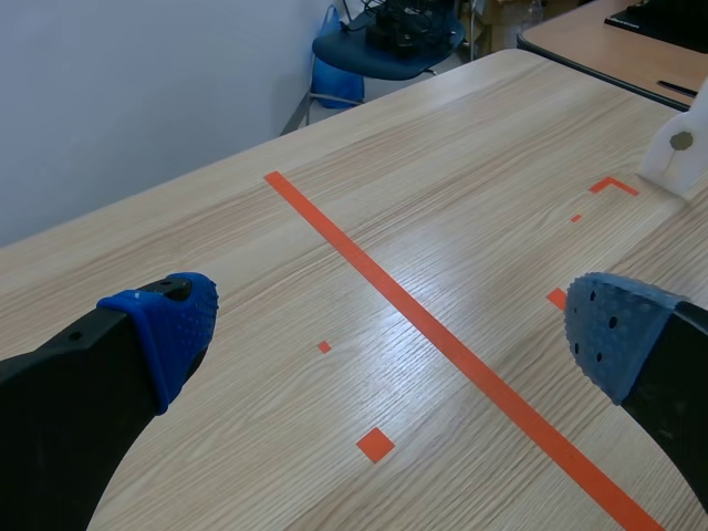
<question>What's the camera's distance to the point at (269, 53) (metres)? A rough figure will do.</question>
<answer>1.45m</answer>
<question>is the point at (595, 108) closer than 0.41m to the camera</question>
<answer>No</answer>
